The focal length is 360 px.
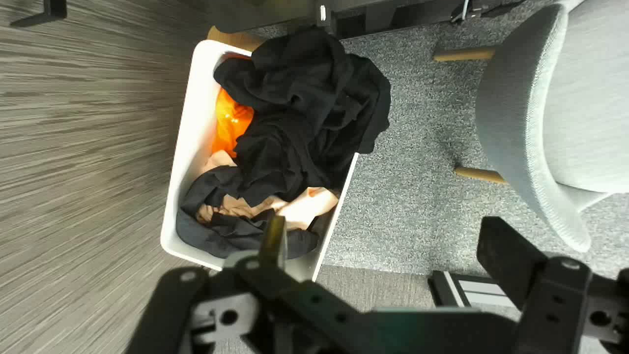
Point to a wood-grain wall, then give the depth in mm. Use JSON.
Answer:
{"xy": [99, 137], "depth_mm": 699}

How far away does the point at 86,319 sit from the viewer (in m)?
0.752

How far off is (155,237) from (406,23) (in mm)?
1022

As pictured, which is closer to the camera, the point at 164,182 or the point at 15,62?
the point at 15,62

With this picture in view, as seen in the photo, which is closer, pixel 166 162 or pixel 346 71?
pixel 346 71

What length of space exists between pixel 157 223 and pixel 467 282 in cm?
115.8

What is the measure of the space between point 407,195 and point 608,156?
2.319 feet

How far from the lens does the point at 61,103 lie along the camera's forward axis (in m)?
0.604

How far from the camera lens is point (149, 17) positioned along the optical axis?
78.7 cm

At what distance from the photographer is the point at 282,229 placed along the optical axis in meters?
0.142

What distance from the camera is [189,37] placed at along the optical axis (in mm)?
957

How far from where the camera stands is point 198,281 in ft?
0.342

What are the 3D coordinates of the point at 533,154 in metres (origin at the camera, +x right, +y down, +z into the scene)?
(0.331, -0.037, 0.548)

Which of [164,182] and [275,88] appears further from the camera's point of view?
[164,182]

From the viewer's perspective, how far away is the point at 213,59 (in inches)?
24.87

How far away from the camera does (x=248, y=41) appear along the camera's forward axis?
71.3 cm

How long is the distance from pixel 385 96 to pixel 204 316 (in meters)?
0.499

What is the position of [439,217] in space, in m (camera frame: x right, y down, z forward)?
(0.503, 0.157, 1.463)
